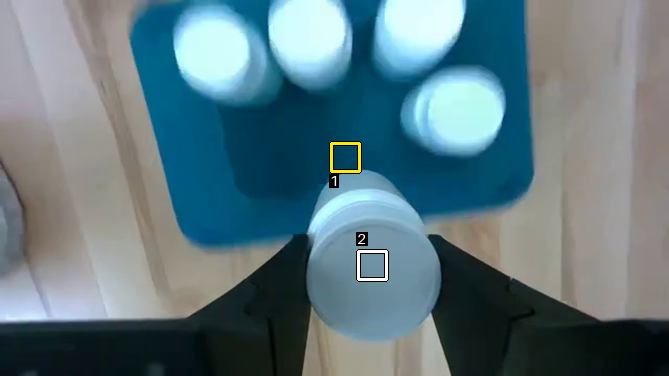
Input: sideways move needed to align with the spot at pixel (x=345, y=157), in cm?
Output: Left by 0.5 centimeters
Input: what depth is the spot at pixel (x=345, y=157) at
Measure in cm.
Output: 23.6 centimeters
